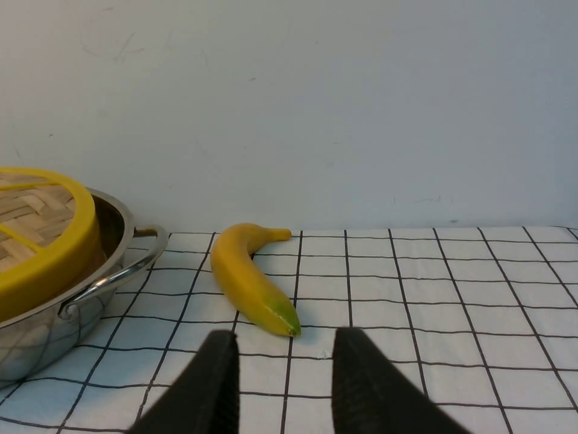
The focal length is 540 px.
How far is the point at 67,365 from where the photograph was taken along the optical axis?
1.322 ft

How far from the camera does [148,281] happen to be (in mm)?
511

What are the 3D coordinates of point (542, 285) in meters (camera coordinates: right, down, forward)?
(0.223, 0.061, 0.493)

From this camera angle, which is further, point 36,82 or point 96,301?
point 36,82

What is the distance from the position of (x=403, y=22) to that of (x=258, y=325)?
30.6 centimetres

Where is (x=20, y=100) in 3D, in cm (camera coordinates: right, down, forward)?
(-27.4, -11.9, 55.3)

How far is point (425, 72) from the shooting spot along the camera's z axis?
0.53m

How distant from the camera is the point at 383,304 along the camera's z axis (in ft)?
1.54

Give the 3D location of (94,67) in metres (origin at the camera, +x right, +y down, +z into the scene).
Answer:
(-0.192, -0.148, 0.539)

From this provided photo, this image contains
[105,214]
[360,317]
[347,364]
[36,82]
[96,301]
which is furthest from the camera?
[36,82]

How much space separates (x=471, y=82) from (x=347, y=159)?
138mm

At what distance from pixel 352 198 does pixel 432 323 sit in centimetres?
18.8

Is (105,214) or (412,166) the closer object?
(105,214)

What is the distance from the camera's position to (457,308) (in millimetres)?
463

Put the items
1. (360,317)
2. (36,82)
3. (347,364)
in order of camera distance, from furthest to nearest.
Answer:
(36,82) → (360,317) → (347,364)

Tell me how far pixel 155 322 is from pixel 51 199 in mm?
135

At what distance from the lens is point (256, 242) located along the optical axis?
548mm

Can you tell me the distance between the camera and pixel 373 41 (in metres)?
0.52

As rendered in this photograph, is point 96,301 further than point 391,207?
No

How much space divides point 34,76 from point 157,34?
134 millimetres

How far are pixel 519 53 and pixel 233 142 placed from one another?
0.28m

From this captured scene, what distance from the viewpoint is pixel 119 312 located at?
18.32 inches

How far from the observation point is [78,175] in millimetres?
587
